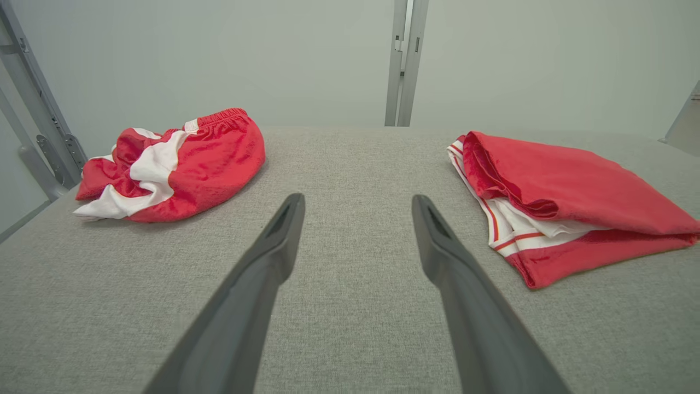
(1) Depth estimate for the surface at <436, 39>, please.
1: 701 millimeters 2: 1208 millimeters
Solution: 1
(2) Depth estimate for the surface at <602, 300>, please.
1: 415 millimeters 2: 208 millimeters
Solution: 2
(3) Depth estimate for the surface at <594, 250>, please.
1: 159 millimeters 2: 496 millimeters 3: 232 millimeters 4: 339 millimeters
Solution: 3
(4) Depth estimate for the surface at <118, 180>, please.
1: 123 millimeters 2: 562 millimeters 3: 263 millimeters 4: 1200 millimeters
Solution: 3
